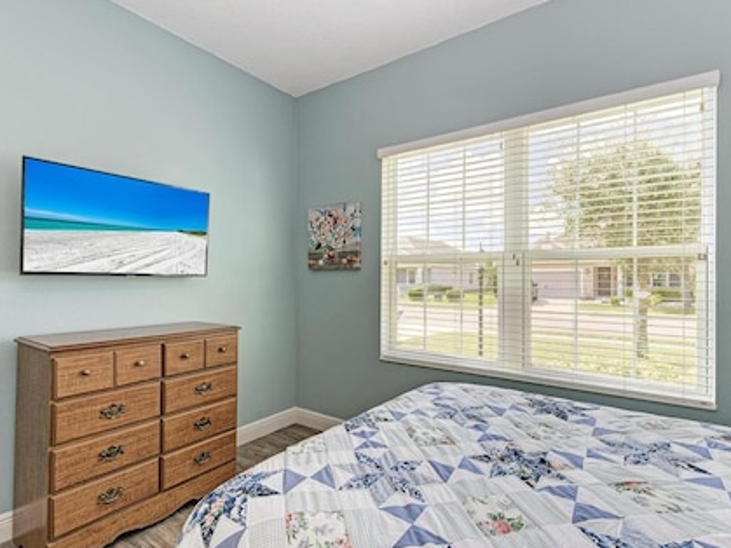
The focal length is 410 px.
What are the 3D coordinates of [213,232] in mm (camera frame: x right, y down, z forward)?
(-1087, -291, 2834)

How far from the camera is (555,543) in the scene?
91 centimetres

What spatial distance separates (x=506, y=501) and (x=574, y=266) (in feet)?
5.24

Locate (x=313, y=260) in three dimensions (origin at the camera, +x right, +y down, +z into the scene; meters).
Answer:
(-0.45, -0.11, 3.36)

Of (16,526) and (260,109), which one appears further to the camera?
(260,109)

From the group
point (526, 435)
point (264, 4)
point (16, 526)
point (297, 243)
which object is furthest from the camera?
point (297, 243)

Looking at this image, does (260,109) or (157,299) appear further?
(260,109)

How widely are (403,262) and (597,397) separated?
56.1 inches

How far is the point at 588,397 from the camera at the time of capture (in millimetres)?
2227

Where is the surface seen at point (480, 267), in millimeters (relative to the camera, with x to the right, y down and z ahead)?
(729, -39, 2631)

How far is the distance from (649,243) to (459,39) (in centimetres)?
169

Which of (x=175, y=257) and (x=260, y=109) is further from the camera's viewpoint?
(x=260, y=109)

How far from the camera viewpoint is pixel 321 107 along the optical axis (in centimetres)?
332

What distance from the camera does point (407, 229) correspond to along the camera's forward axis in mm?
2932

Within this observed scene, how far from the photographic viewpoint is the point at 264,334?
323 cm

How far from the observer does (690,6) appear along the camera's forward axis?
1990 mm

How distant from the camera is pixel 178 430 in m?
2.12

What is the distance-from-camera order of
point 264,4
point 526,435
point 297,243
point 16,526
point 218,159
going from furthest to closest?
point 297,243 > point 218,159 > point 264,4 > point 16,526 > point 526,435

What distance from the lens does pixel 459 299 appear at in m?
2.72

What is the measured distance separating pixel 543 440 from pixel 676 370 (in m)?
1.04

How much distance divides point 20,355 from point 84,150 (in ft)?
3.62

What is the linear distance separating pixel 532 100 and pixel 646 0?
0.64 metres

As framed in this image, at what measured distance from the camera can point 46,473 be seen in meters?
1.64
